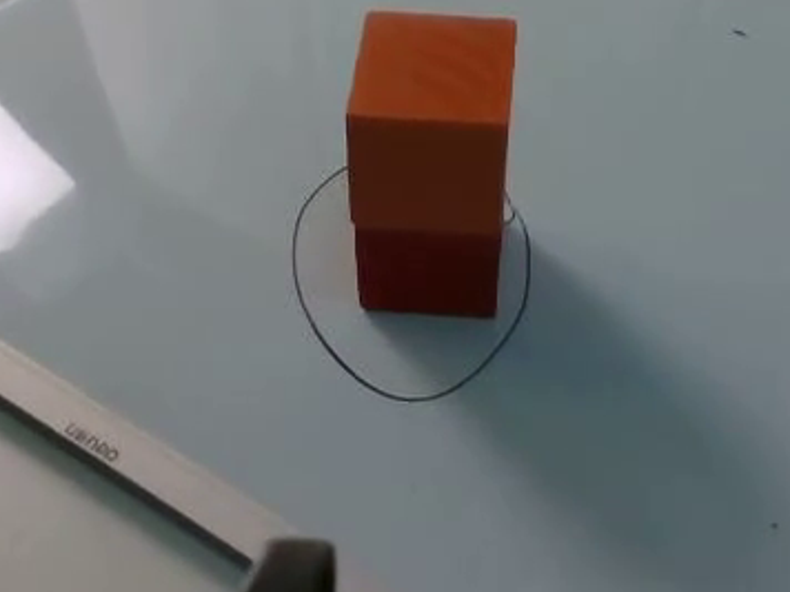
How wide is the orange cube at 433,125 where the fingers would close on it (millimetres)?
48 millimeters.
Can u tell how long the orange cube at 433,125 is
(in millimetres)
67 millimeters.
